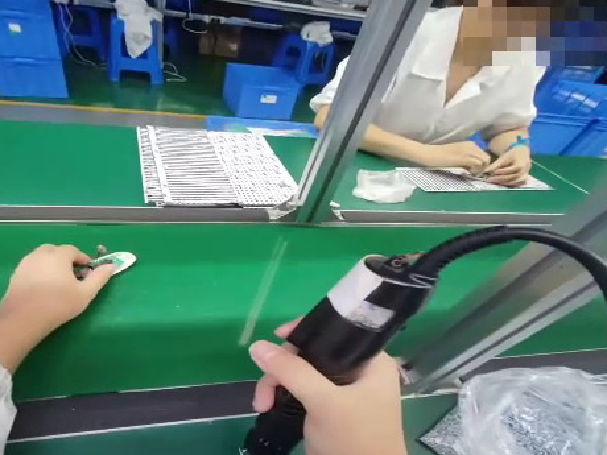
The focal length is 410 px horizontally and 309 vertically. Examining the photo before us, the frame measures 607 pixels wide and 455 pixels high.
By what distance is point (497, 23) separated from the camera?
93.2cm

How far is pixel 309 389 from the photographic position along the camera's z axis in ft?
0.641

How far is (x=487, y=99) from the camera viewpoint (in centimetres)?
105.5

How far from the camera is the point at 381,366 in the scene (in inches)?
9.02

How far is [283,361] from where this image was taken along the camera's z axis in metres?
0.206

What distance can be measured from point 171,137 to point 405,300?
2.354ft

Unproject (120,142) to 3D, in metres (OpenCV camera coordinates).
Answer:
(-0.522, -0.314, 1.179)

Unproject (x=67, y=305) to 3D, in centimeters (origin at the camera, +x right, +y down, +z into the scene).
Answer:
(-21.7, 9.3, 34.2)

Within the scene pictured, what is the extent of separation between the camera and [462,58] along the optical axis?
0.964 meters

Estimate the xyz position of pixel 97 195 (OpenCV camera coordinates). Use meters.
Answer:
(-0.636, -0.133, 1.236)

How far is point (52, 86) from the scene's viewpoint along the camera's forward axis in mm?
2479

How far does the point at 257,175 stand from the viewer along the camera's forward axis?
2.346 ft

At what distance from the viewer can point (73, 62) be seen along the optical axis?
10.062 feet
